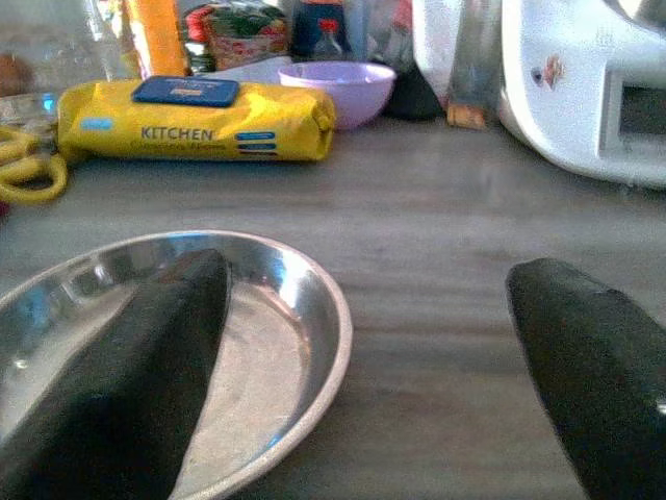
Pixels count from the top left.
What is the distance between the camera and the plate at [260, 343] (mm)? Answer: 210 mm
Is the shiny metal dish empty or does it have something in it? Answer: The metal dish looks empty.
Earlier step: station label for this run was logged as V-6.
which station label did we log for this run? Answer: The logged station label was V-6.
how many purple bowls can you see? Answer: Just one
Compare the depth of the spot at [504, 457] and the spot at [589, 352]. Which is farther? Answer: the spot at [504, 457]
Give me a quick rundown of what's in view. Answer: A shallow round metal dish sits on a grey, wood-grained surface between two dark gripper fingers. Behind it are a yellow package marked KITCHEN, a light purple bowl and yellow-handled scissors at the left edge. A white appliance stands at the back right, with assorted bottles and packets along the back.
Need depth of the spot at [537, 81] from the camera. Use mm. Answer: 396 mm
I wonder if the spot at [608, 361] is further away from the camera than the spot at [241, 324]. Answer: no
